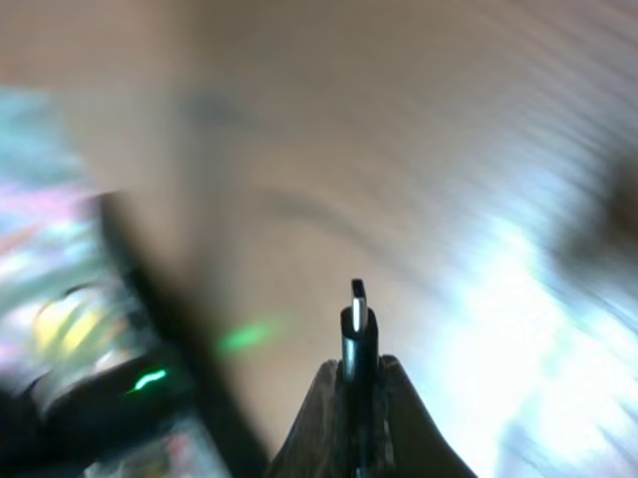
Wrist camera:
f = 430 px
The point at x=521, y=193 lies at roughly 111 mm from the camera.
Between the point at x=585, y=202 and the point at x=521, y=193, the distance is 16 mm.
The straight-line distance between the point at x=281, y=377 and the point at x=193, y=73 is 174 mm.
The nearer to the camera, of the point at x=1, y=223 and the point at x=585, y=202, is the point at x=585, y=202.
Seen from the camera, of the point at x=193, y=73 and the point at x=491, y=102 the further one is the point at x=193, y=73.
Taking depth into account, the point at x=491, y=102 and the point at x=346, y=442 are 92 mm apart.
